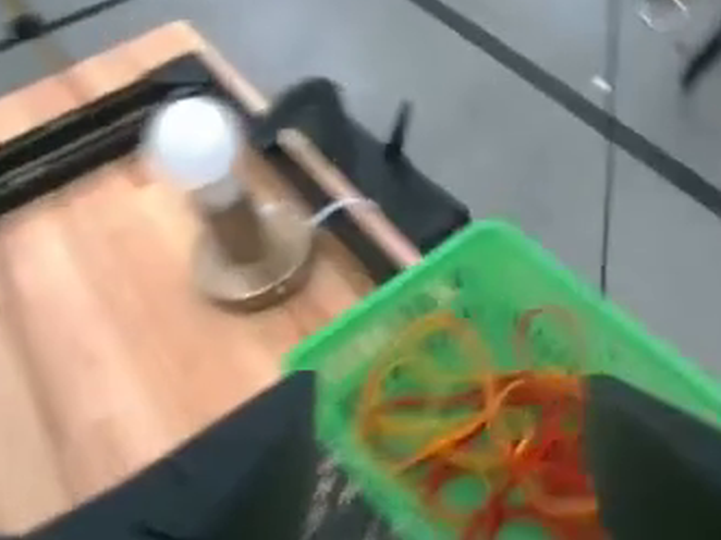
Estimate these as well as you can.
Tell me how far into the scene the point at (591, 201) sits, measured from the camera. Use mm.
The camera is 1649 millimetres from the point at (591, 201).
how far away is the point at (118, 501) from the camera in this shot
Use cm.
Looks like 6.6 centimetres.
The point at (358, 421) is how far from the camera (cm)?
That's 29.6 centimetres.
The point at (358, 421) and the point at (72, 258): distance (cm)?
Just about 39.0 centimetres.
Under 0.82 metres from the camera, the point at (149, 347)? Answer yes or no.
yes
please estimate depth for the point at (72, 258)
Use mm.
Around 597 millimetres.
